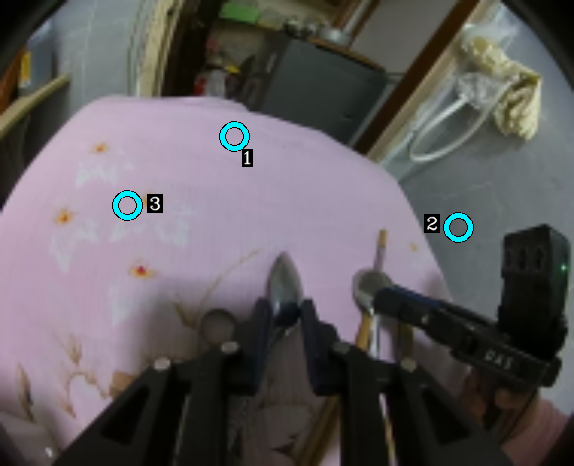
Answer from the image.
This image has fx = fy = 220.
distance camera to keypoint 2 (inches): 19
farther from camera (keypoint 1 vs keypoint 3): keypoint 1
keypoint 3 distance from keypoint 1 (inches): 5
